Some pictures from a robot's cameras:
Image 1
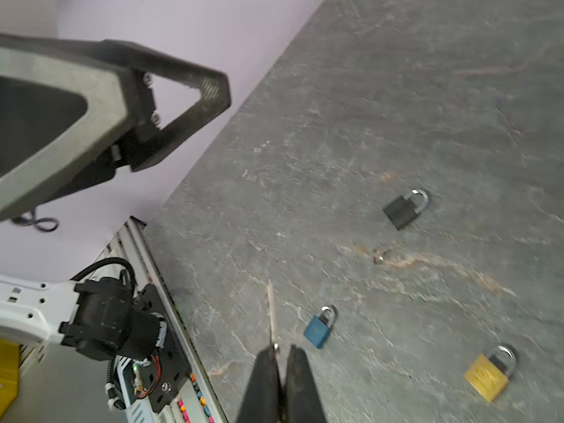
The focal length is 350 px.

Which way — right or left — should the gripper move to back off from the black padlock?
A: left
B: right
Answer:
A
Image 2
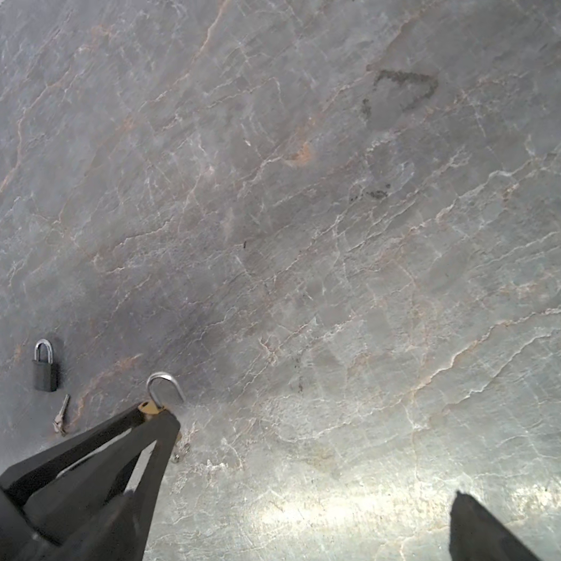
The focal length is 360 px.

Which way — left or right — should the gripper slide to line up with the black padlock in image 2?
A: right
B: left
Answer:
B
